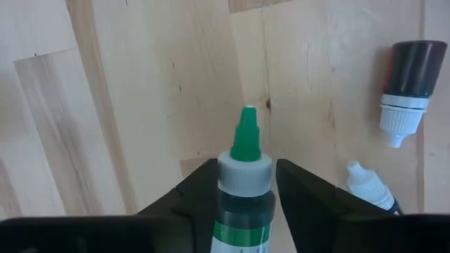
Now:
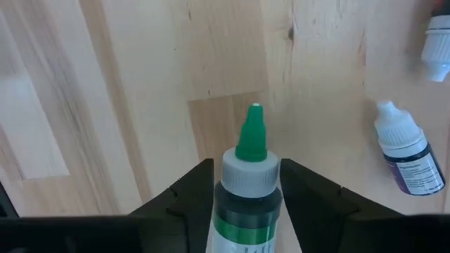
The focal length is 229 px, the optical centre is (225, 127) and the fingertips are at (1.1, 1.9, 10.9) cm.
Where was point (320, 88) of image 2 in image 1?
[297, 149]
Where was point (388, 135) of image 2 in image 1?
[360, 193]
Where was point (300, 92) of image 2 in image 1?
[280, 153]
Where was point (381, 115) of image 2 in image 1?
[352, 176]
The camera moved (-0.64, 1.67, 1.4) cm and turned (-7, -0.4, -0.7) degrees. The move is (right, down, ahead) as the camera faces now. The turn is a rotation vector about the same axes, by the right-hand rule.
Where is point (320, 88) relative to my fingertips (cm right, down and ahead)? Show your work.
In image 1: (297, 149)
Lens distortion: small
With the camera's turn undone = (297, 149) rotated by (7, 0.4, 0.7) degrees = (298, 122)
Shift in y = 122 - 88 = 34 px
Pixels from centre = 122 - 127 = -5 px
Depth = (focal length · move down - pixels from centre · move ahead) / shift = (229 · 1.67 - (-5) · 1.4) / 34 = (382.43 - (-7)) / 34 = 389.43 / 34 = 11.5 cm
Right of the camera = (x - centre x) · depth / focal length = (320 - 225) · 11.5 / 229 = 4.8 cm
Down from the camera = (y - centre y) · depth / focal length = (88 - 127) · 11.5 / 229 = -2.0 cm
From the fingertips = (right, down, depth) - fingertips = (4.8, -2.0, 11.5) - (1.1, 1.9, 10.9) = (3.7, -3.9, 0.6) cm
Between the fingers? no
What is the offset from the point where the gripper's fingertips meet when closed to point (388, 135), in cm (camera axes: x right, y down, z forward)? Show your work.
In image 1: (360, 193)
Lens distortion: small
With the camera's turn undone = (360, 193) rotated by (7, 0.4, 0.7) degrees = (358, 165)
Shift in x = 358 - 388 = -30 px
Pixels from centre = 358 - 225 = 133 px
Depth = (focal length · move right - pixels from centre · move ahead) / shift = (229 · (-0.64) - 133 · 1.4) / (-30) = (-146.56 - 186.2) / (-30) = -332.76 / (-30) = 11.1 cm
Right of the camera = (x - centre x) · depth / focal length = (388 - 225) · 11.1 / 229 = 7.9 cm
Down from the camera = (y - centre y) · depth / focal length = (135 - 127) · 11.1 / 229 = 0.4 cm
From the fingertips = (right, down, depth) - fingertips = (7.9, 0.4, 11.1) - (1.1, 1.9, 10.9) = (6.8, -1.5, 0.2) cm
Between the fingers? no
